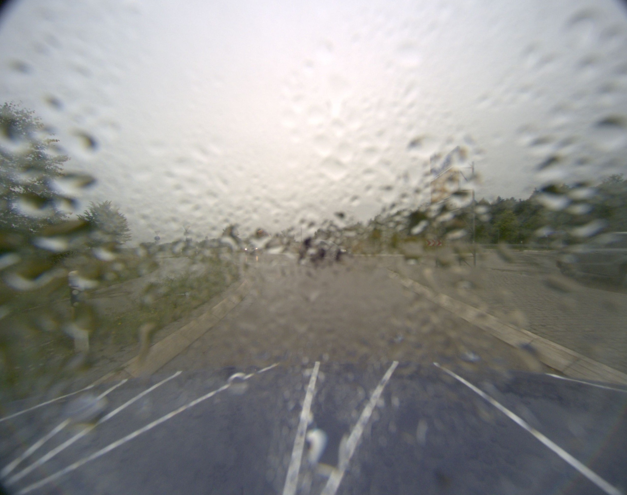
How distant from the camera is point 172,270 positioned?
12.3 meters

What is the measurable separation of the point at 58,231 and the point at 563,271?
1964 centimetres

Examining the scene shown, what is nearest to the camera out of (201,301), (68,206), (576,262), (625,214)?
(201,301)

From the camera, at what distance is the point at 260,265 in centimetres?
1494

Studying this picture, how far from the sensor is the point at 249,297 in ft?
22.9

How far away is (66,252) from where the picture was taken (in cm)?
1412

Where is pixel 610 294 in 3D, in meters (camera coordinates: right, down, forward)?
(7.75, 1.22, 5.86)

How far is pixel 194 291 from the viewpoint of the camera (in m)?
6.25

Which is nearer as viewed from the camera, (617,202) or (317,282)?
(317,282)

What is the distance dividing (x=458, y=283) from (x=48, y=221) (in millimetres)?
15043

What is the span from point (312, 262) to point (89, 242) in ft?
66.7

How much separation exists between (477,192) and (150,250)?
56.2m

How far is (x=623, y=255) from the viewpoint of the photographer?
6368mm

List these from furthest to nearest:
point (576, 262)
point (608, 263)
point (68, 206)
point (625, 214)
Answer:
point (625, 214) → point (68, 206) → point (576, 262) → point (608, 263)

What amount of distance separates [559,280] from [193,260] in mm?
20744

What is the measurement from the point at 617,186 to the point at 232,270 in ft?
200

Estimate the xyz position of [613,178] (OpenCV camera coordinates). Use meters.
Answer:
(50.21, -11.52, 37.48)

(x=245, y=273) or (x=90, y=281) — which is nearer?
(x=90, y=281)

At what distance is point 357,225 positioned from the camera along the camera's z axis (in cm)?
2973

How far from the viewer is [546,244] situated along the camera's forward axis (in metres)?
35.4

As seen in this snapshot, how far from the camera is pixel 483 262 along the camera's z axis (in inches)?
543

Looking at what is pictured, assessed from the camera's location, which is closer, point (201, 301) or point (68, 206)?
point (201, 301)

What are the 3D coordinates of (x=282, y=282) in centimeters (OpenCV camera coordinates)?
(-119, 138, 909)
